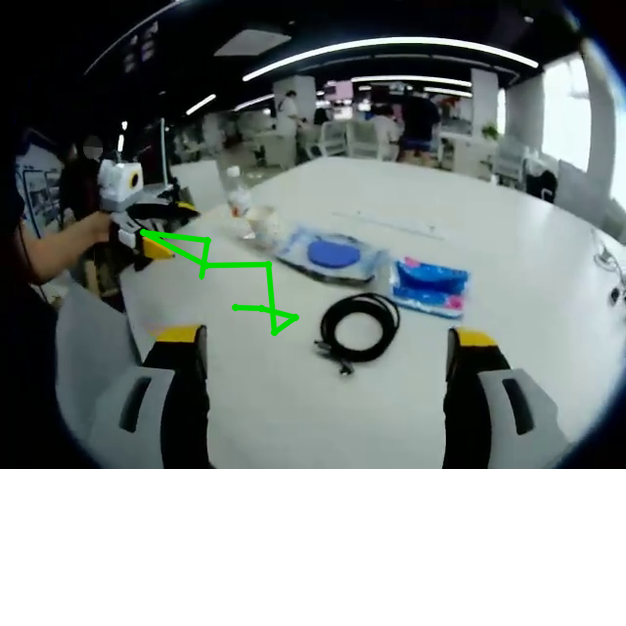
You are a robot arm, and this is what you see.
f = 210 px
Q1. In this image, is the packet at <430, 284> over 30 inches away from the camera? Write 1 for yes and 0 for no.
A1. 0

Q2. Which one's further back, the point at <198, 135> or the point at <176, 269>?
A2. the point at <198, 135>

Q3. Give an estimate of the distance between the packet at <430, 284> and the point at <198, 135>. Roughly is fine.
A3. 231 inches

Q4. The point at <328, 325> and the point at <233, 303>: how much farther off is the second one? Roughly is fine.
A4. 2 inches

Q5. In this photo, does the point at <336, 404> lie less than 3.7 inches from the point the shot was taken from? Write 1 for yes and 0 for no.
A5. 0

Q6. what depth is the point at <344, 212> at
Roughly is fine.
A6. 22 inches

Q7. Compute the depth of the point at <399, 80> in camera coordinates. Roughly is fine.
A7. 149 inches

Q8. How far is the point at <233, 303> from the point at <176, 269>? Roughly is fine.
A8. 9 inches

